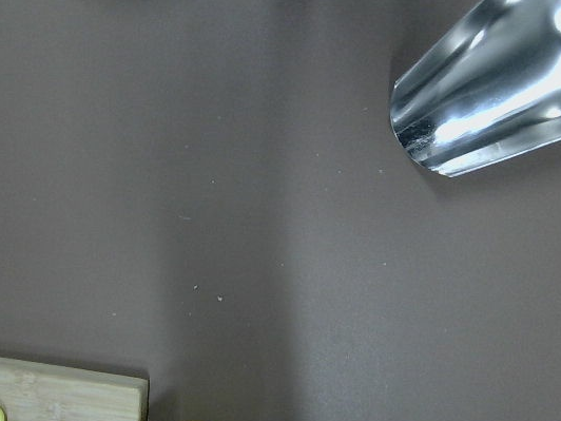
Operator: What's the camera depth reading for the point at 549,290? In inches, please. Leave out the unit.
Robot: 12.8
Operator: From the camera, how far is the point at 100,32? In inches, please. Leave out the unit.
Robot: 13.5
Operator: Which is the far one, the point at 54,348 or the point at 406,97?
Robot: point at 54,348
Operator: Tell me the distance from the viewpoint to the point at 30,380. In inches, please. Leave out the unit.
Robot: 14.0
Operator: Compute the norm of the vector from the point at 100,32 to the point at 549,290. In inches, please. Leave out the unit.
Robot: 14.0
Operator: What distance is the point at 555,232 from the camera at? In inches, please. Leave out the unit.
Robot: 12.6
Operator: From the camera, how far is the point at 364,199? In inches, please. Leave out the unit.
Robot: 13.1
